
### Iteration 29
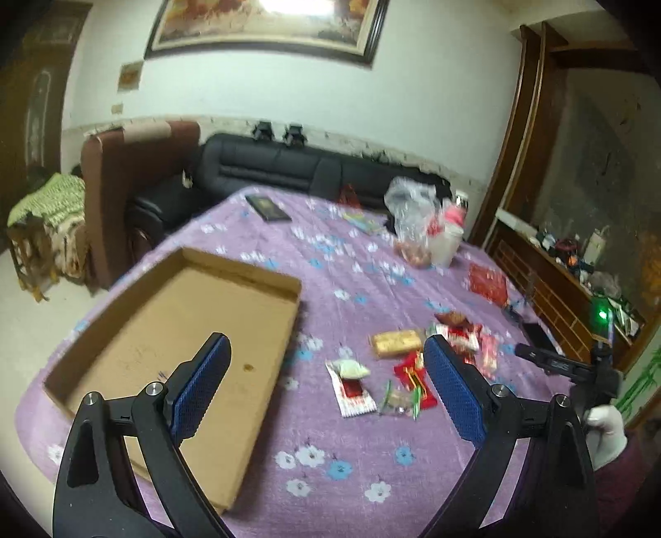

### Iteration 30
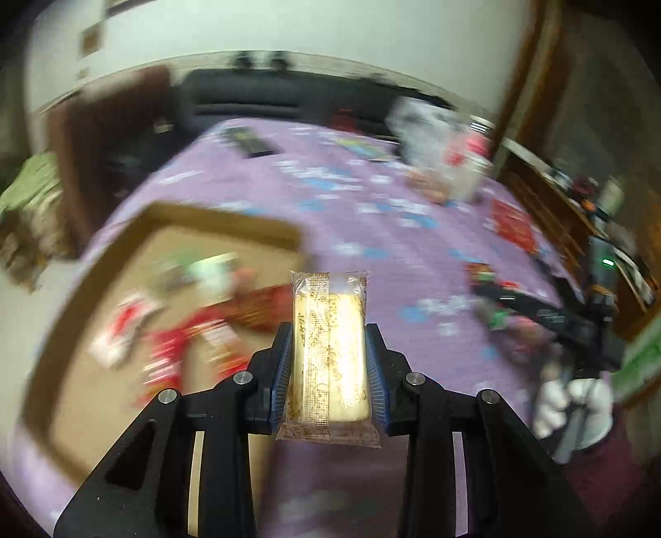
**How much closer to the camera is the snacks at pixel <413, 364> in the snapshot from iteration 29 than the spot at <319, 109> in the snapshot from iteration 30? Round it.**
93 cm


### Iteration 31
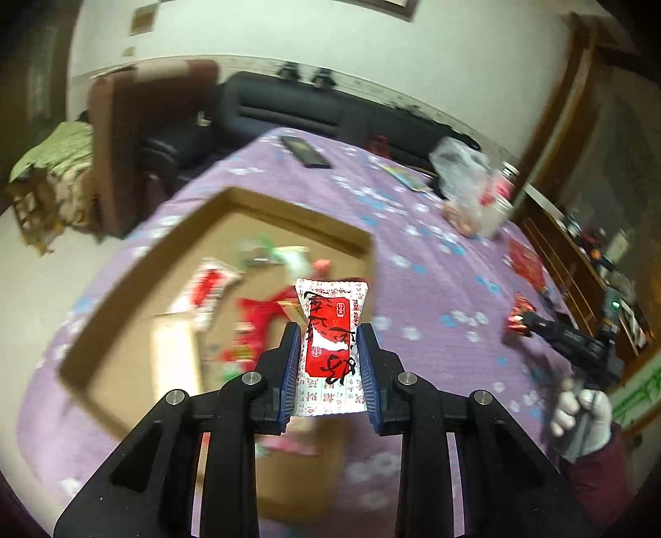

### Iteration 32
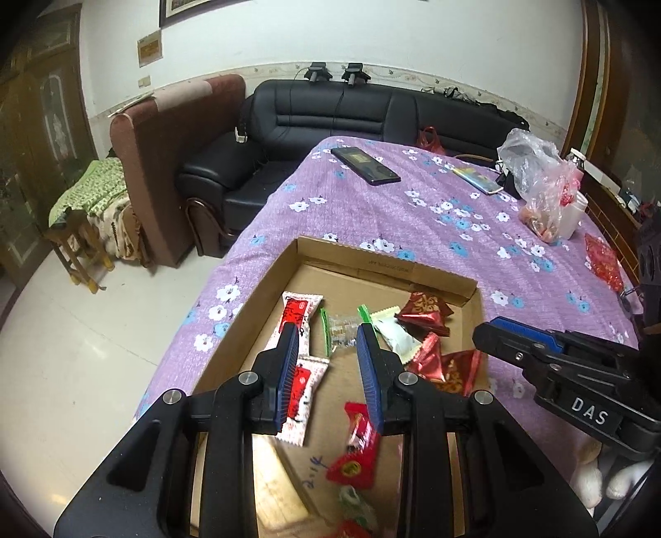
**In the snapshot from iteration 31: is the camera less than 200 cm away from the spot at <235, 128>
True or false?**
true

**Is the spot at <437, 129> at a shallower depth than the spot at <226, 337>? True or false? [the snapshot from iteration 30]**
false

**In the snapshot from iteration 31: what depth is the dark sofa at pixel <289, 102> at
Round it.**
125 cm

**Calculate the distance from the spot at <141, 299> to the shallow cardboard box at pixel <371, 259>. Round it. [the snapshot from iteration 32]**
140 cm

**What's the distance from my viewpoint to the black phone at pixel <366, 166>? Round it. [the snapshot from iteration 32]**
47 cm

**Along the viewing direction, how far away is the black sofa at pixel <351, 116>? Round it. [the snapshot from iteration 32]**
122 cm

